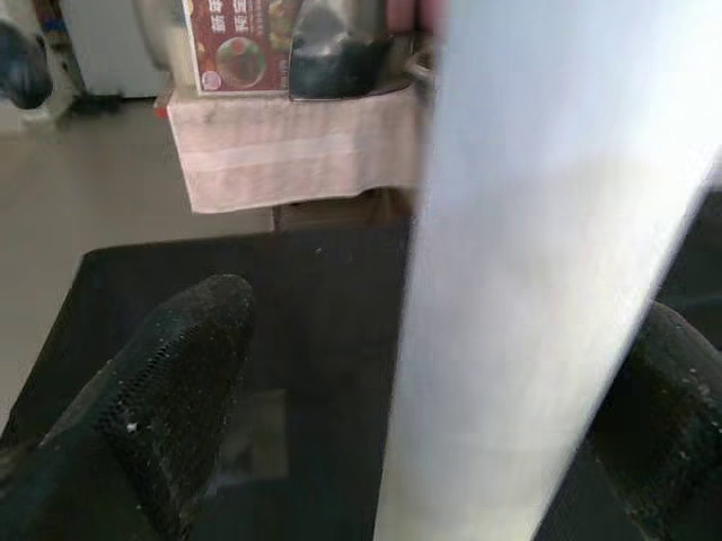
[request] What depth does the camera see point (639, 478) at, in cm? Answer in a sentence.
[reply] The z-distance from the camera to point (639, 478) is 7.0 centimetres.
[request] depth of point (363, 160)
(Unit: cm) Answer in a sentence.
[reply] Point (363, 160) is at a depth of 93.8 centimetres.
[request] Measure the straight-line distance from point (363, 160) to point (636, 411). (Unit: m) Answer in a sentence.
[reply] As the crow flies, point (363, 160) to point (636, 411) is 0.901 metres.
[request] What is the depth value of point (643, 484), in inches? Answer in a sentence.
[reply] In camera coordinates, point (643, 484) has a depth of 2.7 inches.
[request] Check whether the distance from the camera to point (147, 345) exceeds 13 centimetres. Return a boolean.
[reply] false
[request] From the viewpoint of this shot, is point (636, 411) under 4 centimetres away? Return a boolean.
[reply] false
